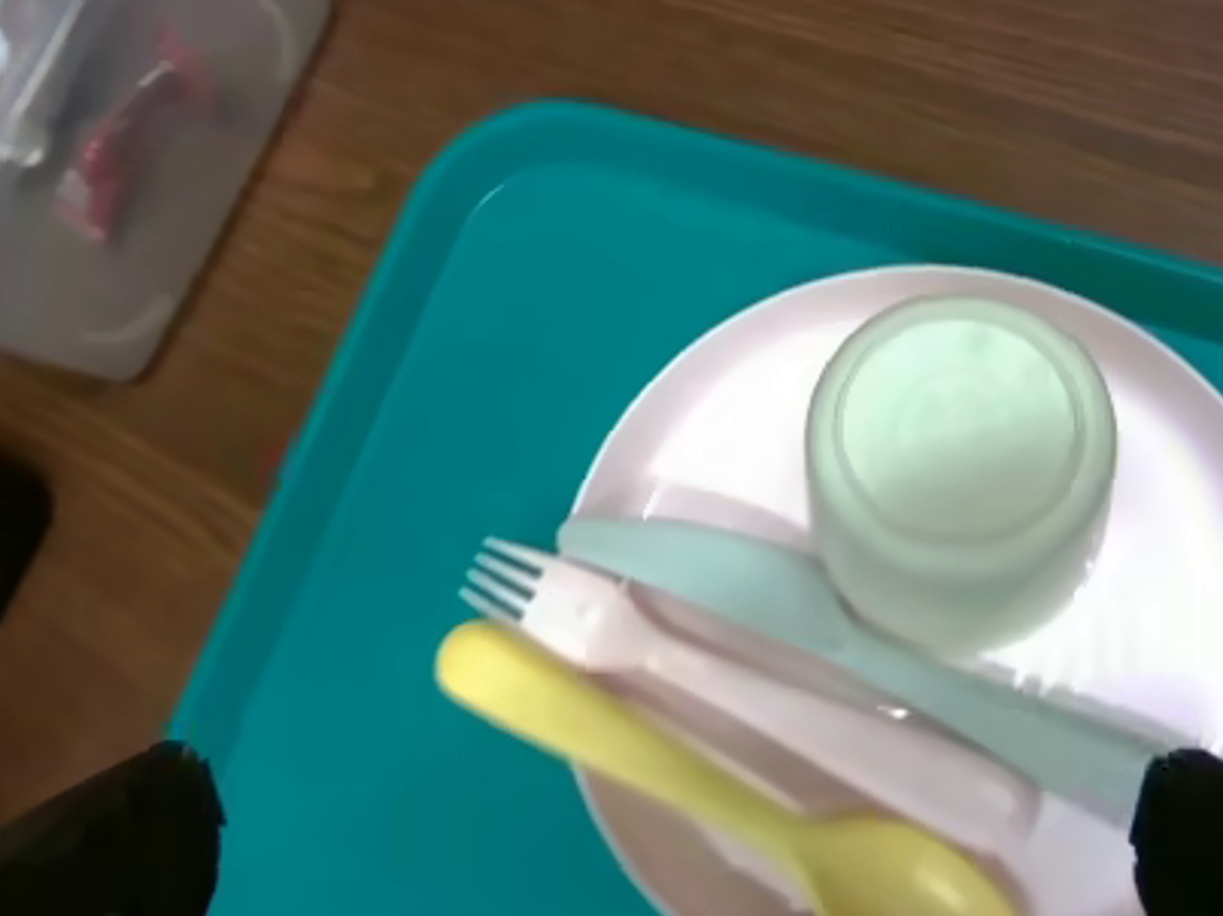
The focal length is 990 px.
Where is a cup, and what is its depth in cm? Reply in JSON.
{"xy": [957, 468], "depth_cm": 19.0}
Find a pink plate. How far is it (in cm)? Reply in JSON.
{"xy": [1200, 668], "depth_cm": 23.6}
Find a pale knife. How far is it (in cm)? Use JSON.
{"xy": [927, 683], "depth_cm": 24.8}
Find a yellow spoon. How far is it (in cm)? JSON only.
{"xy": [714, 811], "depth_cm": 24.1}
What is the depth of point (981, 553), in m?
0.192
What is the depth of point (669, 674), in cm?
25.6
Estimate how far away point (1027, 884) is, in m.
0.233
